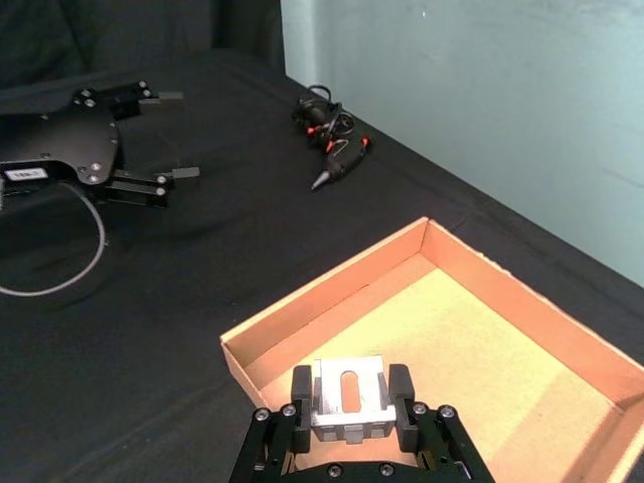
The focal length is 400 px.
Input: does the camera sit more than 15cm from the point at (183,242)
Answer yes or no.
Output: Yes.
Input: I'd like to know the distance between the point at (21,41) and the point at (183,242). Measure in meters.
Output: About 0.548m apart.
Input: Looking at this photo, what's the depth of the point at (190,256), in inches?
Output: 13.9in, roughly.
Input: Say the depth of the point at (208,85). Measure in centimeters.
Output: Depth: 60.9cm.
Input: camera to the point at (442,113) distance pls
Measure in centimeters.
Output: 76.1cm.
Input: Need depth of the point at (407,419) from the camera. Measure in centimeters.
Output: Its depth is about 13.9cm.
